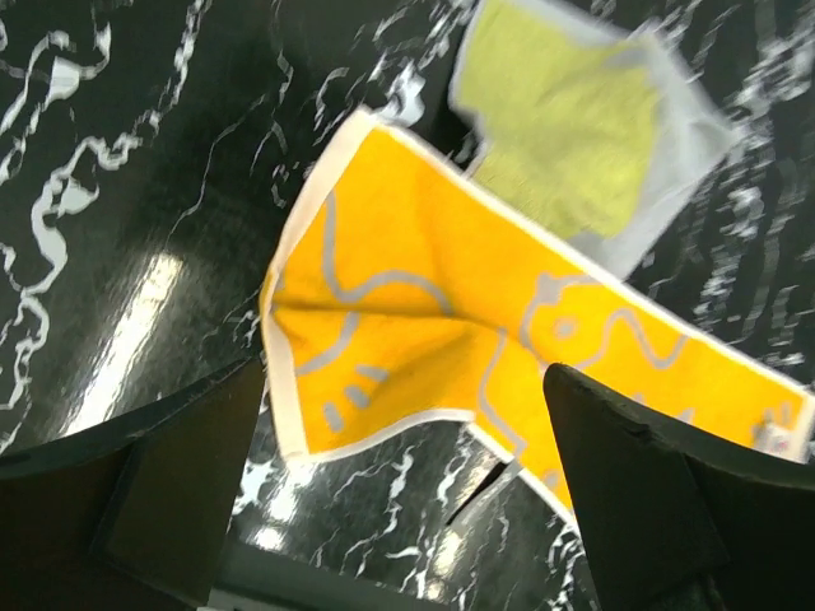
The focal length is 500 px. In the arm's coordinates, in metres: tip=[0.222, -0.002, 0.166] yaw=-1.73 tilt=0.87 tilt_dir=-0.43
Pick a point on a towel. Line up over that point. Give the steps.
Towel: at (567, 94)
Going straight down, the gripper lands at: (326, 331)
Error right in the image ~ 0.160 m
Error up in the image ~ 0.158 m
Image right, in the arm's axes = (cos(yaw), sin(yaw)) = (cos(-1.73), sin(-1.73)) = (-0.159, -0.987)
Image up, in the arm's axes = (-sin(yaw), cos(yaw)) = (0.987, -0.159)
Move = error right * image right + error up * image up = 0.160 * (-0.159, -0.987) + 0.158 * (0.987, -0.159) = (0.131, -0.183) m
Target = tip + move = (0.222, -0.002) + (0.131, -0.183) = (0.353, -0.185) m
Length of the move = sqrt(0.131**2 + (-0.183)**2) = 0.225 m
Lined up before the move (within 0.02 m)? 0.225 >= 0.02, so no
